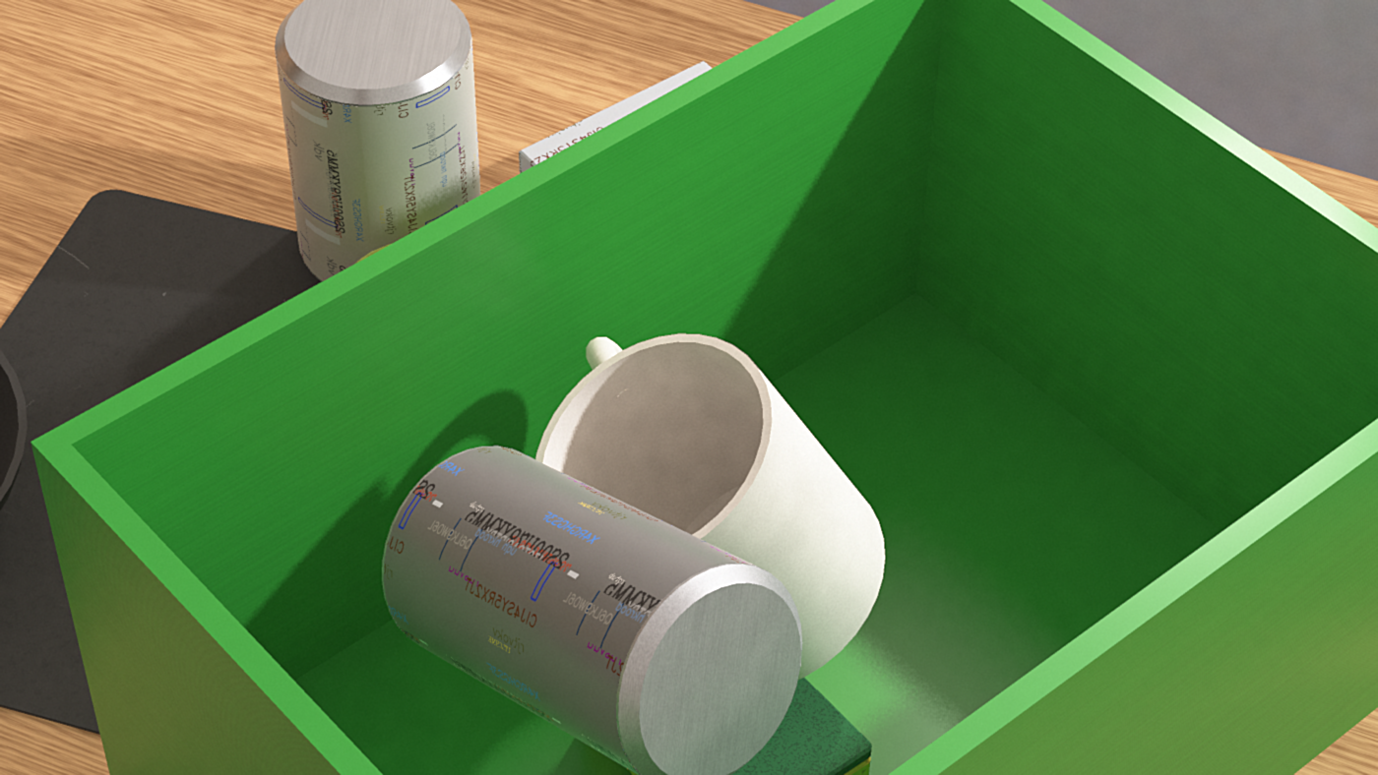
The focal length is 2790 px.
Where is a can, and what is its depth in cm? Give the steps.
Pixel: (375, 122)
Edge pixels: (286, 144), (475, 121)
Apparent span = √((475 − 286)² + (144 − 121)²) = 190 px
True span ≈ 7.3 cm
Depth = focal length × true span ÷ apparent span = 2790 × 7.3 ÷ 190 = 107.2 cm
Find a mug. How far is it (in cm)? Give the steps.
Pixel: (696, 454)
Edge pixels: (590, 364), (874, 601)
Apparent span = √((874 − 590)² + (601 − 364)²) = 370 px
True span ≈ 12.1 cm
Depth = focal length × true span ÷ apparent span = 2790 × 12.1 ÷ 370 = 91.2 cm
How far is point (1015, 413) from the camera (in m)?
1.069
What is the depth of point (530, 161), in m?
1.124
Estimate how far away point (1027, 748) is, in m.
0.782
